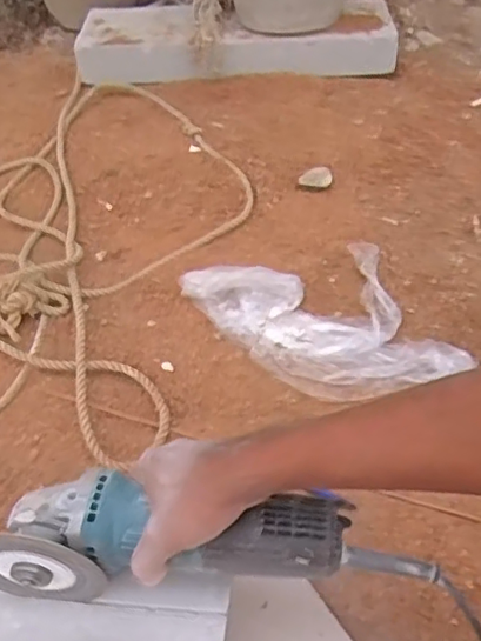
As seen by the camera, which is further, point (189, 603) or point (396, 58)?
point (396, 58)

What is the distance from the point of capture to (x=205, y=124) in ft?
3.984

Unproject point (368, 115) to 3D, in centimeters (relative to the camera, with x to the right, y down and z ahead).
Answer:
(23.5, -37.4, 124.4)

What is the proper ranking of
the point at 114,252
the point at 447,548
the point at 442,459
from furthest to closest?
the point at 114,252
the point at 447,548
the point at 442,459

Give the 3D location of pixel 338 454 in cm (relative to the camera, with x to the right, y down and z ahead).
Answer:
(6.1, 8.4, 42.0)

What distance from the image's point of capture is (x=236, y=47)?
1.270 meters

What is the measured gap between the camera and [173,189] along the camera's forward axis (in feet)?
3.567

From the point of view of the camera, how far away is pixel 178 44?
51.03 inches

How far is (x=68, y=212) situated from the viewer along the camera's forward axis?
106.6 centimetres

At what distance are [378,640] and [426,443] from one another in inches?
11.32

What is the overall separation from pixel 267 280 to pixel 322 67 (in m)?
0.604

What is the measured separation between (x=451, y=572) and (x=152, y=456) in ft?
1.116

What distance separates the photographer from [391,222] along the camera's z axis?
3.407 ft

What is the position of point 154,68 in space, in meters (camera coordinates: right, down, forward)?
(-0.166, -0.488, 1.331)

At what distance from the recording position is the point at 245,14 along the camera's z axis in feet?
4.339

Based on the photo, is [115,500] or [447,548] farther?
[447,548]

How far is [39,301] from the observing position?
2.910 feet

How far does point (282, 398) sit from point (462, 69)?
88.3cm

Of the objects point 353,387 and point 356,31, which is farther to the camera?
point 356,31

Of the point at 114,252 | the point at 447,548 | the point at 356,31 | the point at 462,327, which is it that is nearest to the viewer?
the point at 447,548

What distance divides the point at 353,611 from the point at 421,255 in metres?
0.533

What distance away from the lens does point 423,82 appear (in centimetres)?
129.4

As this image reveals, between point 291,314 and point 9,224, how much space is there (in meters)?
0.480
